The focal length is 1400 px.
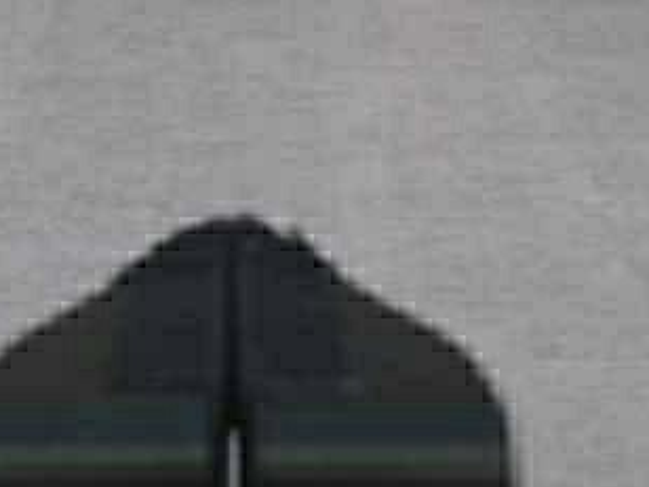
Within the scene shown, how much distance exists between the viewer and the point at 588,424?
2.053 metres

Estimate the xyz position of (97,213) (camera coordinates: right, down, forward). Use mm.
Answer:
(-428, -56, 2624)

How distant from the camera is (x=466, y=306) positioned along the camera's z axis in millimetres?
2326

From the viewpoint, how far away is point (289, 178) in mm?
2741

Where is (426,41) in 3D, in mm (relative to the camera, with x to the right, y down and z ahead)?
(245, -488, 3367)

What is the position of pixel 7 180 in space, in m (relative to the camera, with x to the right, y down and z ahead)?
(-0.632, -0.126, 2.753)

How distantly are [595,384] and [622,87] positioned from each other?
1.153 m

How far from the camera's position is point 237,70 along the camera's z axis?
3224mm

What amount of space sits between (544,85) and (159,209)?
979 mm

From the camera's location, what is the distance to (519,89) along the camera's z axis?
3.109 meters

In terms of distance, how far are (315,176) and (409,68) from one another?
577 millimetres

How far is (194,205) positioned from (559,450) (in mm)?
834

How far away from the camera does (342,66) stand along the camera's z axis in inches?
127.05

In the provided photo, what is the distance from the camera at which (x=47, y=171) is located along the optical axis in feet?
9.111

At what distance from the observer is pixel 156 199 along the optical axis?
2.671 m

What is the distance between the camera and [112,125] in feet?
9.744

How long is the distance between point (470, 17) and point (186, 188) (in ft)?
3.642

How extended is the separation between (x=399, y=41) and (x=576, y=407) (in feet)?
4.878
